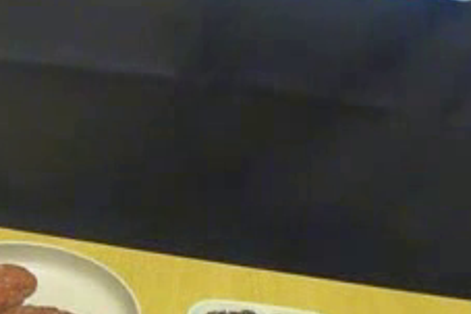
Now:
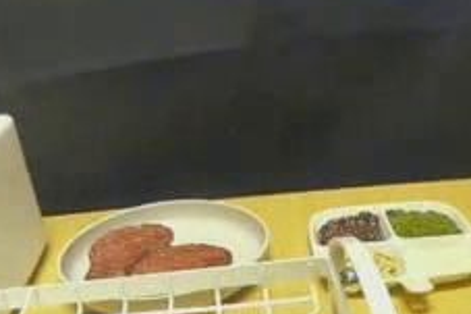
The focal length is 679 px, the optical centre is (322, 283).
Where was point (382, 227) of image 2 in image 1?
out of view
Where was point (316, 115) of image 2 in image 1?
[220, 171]
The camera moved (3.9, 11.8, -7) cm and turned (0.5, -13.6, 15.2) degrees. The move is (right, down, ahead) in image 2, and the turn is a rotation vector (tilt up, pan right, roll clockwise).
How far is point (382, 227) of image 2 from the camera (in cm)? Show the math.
Match in image 1: out of view, so can't triangulate
Depth by eye ≈ 65.8 cm
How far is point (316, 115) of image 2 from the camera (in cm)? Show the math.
Match in image 1: (220, 171)
Lens distortion: too large to triangulate
Depth by eye ≈ 85.1 cm
